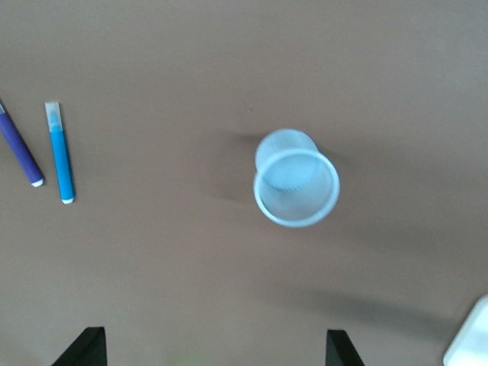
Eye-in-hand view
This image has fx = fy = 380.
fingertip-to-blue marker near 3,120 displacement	Left by 11 inches, up by 5 inches, forward by 12 inches.
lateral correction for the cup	Right.
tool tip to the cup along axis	13 inches.
